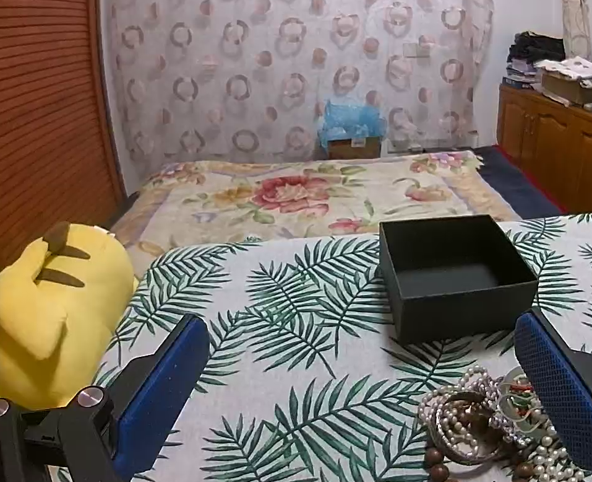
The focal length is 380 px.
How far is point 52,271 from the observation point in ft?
1.903

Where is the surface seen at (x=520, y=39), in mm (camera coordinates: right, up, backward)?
(1309, 1202, -1751)

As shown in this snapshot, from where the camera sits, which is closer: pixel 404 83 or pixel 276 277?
pixel 276 277

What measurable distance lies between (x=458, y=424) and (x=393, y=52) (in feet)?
7.014

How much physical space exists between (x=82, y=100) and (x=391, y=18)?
167.7 centimetres

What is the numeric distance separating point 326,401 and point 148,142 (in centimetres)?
223.2

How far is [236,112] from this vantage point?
6.905 ft

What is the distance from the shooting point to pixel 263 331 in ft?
1.172

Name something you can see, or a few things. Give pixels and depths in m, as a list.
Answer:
- yellow plush toy [48, 313]: 0.493 m

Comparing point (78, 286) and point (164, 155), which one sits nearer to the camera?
point (78, 286)

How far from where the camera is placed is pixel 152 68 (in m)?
1.952

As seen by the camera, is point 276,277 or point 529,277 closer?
point 529,277

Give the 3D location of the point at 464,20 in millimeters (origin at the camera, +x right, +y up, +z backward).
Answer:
(945, 1287, -1784)

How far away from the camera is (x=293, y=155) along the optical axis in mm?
2236

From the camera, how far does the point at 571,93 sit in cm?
136.5

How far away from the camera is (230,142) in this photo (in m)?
2.189

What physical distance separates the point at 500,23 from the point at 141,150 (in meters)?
2.359

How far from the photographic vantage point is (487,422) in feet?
0.756
